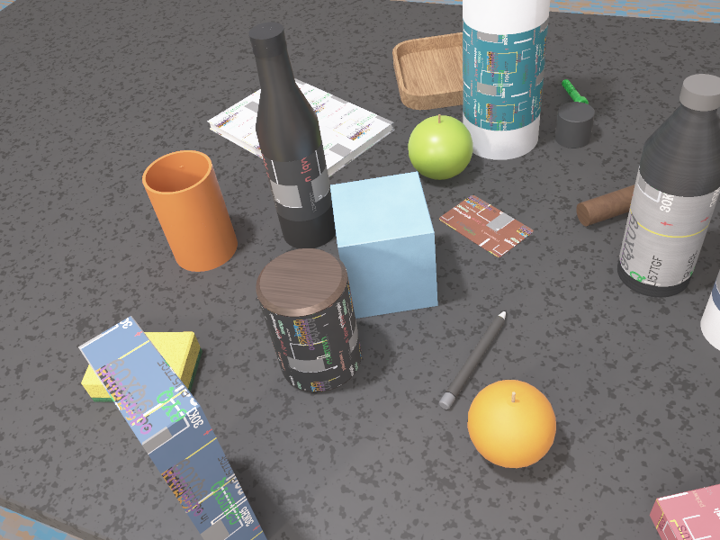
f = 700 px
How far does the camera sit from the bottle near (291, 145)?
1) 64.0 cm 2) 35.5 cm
1
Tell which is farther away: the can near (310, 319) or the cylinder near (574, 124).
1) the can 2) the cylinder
2
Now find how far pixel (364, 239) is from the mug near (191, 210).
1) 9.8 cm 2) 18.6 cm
2
